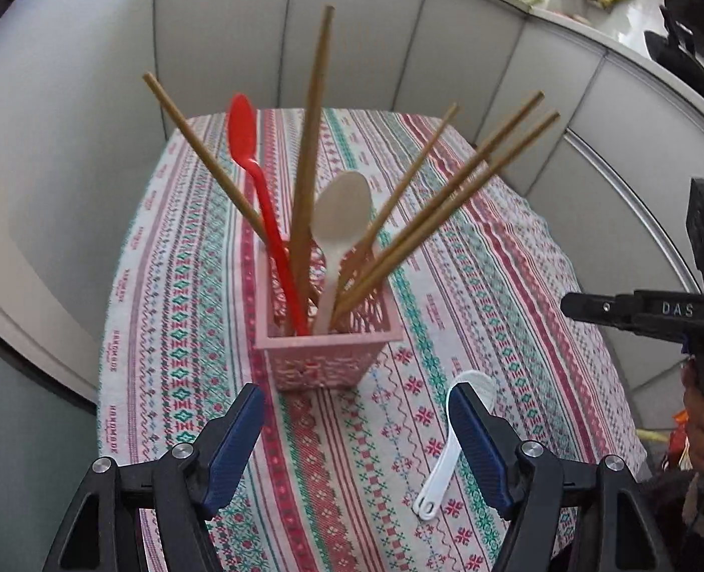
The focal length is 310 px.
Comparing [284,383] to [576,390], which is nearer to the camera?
[284,383]

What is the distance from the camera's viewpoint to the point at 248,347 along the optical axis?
0.817ft

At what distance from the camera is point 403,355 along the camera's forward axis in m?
0.27

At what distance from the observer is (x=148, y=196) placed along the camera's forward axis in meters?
0.34

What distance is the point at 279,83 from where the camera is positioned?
819 mm

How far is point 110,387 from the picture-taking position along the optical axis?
0.20 m

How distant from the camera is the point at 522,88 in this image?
32.33 inches

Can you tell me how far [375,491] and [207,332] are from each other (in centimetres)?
19.4

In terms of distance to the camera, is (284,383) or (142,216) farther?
(142,216)

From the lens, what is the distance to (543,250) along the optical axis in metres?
0.41

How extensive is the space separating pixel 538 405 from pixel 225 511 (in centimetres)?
30.6

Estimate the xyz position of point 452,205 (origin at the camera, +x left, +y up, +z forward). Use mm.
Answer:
(-49, 40, 141)

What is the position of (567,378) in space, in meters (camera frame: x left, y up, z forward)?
(-0.252, -0.104, 0.284)

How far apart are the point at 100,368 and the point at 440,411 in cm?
31.3

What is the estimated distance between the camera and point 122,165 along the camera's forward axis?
55.3cm

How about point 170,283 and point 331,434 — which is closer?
point 331,434

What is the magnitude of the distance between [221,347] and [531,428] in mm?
304

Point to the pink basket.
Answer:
(326,355)
